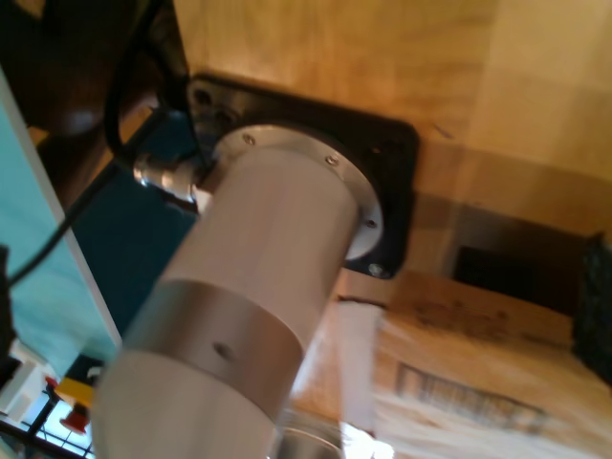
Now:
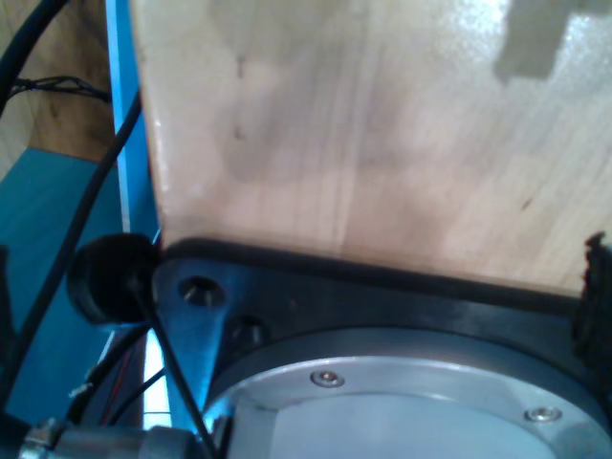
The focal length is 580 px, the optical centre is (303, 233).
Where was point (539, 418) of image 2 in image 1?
[332, 163]
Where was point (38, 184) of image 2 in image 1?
hidden
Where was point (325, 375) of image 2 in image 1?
[247, 137]
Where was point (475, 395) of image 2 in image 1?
[300, 146]
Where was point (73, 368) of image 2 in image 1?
hidden
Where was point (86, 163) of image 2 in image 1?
hidden
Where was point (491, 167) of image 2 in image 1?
[289, 44]
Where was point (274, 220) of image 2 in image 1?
[226, 65]
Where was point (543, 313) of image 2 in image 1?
[325, 111]
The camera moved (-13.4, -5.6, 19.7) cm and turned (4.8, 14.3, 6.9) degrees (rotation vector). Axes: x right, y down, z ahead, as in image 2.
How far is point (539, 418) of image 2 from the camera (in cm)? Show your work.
Match in image 1: (332, 163)
Lens distortion: small
With the camera's turn undone = (332, 163) rotated by (-4.8, -14.3, -6.9) degrees = (180, 217)
Disparity in x = 180 - 539 = -359 px
Pixels from centre = 180 - 303 = -123 px
Depth = (focal length · move right - pixels from centre · move ahead) / disparity = (580 · (-13.4) - (-123) · 19.7) / (-359) = (-7772 - (-2423.1)) / (-359) = -5348.9 / (-359) = 14.9 cm
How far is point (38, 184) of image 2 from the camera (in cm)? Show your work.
Match in image 1: hidden, so can't triangulate
Estimated depth ≈ 114.0 cm
